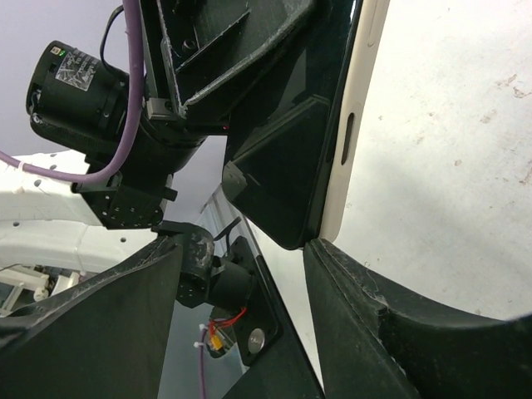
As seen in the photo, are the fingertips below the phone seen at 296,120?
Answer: Yes.
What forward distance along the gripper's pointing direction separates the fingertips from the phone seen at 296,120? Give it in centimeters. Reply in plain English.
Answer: The fingertips would come level with the phone seen at 296,120 after a forward move of 3.3 cm.
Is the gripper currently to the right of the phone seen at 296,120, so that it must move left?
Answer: no
